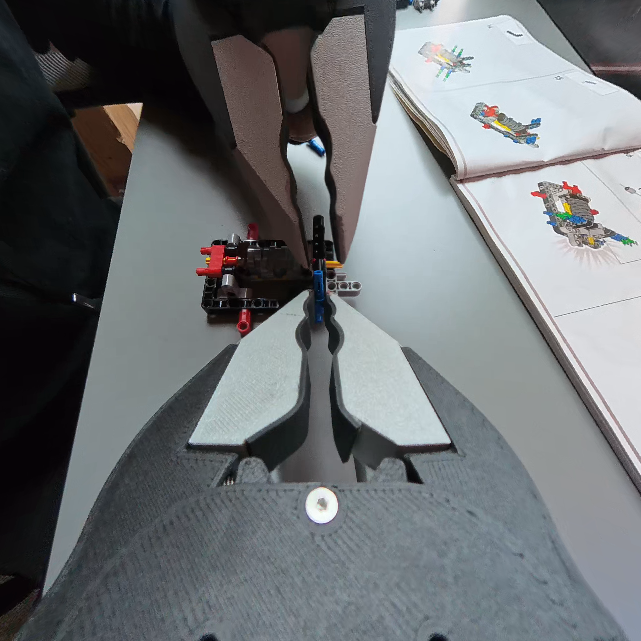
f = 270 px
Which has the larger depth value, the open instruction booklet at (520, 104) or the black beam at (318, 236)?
the open instruction booklet
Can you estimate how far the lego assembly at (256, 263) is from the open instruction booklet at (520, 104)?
31.1 centimetres
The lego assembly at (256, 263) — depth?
16.5 centimetres
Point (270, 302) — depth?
17.6 centimetres
